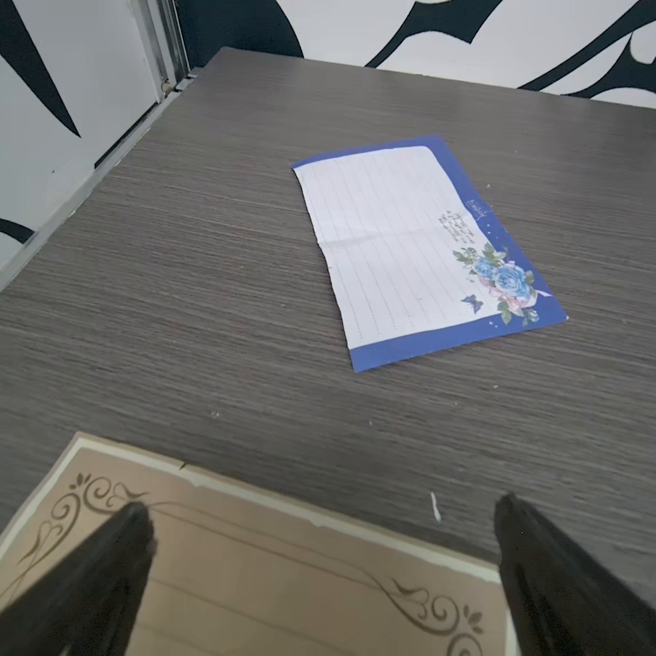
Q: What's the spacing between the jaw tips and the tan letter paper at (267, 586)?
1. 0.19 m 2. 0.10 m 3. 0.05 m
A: 3
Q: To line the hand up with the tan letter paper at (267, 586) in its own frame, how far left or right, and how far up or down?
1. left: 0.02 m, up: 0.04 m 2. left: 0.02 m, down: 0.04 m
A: 2
